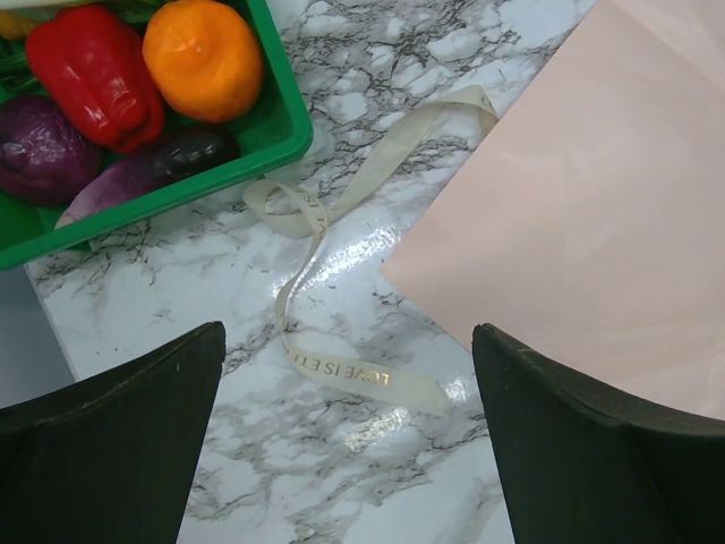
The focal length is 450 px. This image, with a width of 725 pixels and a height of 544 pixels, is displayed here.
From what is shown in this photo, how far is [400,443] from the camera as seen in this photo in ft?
1.12

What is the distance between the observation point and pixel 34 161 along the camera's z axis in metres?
0.30

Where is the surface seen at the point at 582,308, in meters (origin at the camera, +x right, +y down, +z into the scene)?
(0.163, 0.023, 0.331)

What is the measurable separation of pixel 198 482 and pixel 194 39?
0.33 meters

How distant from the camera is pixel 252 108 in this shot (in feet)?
1.11

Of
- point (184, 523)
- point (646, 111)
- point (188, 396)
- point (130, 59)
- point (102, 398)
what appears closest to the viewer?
point (102, 398)

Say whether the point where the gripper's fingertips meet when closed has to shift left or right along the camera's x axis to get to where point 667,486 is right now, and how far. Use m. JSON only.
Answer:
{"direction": "right", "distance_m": 0.044}

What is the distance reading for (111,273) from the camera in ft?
1.16

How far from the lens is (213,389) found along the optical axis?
0.465 ft

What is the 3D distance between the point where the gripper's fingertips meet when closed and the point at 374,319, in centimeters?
19.2

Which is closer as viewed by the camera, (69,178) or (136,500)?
(136,500)

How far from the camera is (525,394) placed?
102mm

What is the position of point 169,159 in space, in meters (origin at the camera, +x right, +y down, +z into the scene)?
(-0.135, -0.081, 0.303)

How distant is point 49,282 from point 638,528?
1.371 feet

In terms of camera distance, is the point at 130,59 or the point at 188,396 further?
the point at 130,59

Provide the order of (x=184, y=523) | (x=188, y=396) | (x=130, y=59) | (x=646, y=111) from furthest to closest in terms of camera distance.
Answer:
(x=184, y=523) > (x=646, y=111) > (x=130, y=59) > (x=188, y=396)

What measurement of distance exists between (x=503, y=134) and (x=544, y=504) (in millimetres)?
295

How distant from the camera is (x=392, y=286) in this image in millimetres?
340

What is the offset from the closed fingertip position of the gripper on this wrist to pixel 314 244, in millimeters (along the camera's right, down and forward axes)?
(-33, -44, 193)

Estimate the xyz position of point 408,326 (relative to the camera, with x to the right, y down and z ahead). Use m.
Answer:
(0.033, 0.038, 0.339)

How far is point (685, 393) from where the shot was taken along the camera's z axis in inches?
12.85

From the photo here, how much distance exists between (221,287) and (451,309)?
17.9 centimetres

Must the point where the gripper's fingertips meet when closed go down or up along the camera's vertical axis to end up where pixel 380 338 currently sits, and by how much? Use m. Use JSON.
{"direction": "down", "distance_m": 0.028}

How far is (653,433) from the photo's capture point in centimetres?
5.8

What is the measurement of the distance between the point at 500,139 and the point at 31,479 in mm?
336

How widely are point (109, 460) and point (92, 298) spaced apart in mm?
321

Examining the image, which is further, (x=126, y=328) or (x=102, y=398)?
(x=126, y=328)
